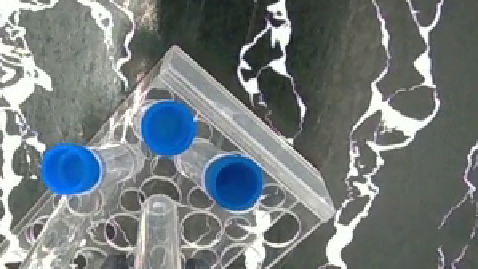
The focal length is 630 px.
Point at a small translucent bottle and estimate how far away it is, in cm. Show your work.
Position in the image: (231, 180)
Edges: (206, 192), (238, 154)
Size in pixels = sqrt((238 - 206)^2 + (192 - 154)^2) = 50 px
Actual size: about 1.2 cm
Distance = focal length * actual size / size in pixels = 630 * 1.2 / 50 = 15.1 cm
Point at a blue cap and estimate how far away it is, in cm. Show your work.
Position in the image: (167, 125)
Edges: (168, 101), (168, 156)
Size in pixels = 156 - 101 = 55 px
Actual size: about 1.3 cm
Distance = focal length * actual size / size in pixels = 630 * 1.3 / 55 = 14.9 cm
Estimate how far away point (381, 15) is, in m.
0.22
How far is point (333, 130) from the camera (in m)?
0.23
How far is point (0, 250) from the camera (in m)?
0.27
